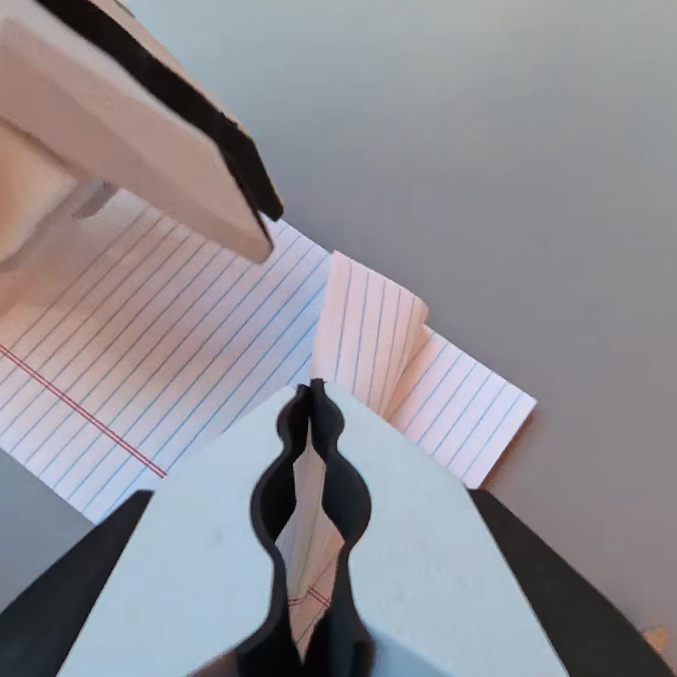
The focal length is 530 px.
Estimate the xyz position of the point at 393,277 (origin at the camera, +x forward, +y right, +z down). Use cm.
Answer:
(21.3, 2.0, -2.0)

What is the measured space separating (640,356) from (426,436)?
3.57 inches

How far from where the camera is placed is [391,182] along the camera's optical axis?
0.231m

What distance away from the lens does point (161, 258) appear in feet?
0.677

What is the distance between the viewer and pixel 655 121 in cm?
25.7

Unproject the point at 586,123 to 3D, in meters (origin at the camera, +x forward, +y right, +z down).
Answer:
(0.253, 0.104, -0.085)

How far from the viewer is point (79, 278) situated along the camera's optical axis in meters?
0.200

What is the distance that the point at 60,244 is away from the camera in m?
0.205

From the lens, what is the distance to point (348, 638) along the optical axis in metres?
0.066

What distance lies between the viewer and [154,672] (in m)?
0.058

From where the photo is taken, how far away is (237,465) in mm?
98

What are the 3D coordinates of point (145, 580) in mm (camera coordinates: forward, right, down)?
(71, -28, 36)

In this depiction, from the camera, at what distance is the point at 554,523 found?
180 millimetres
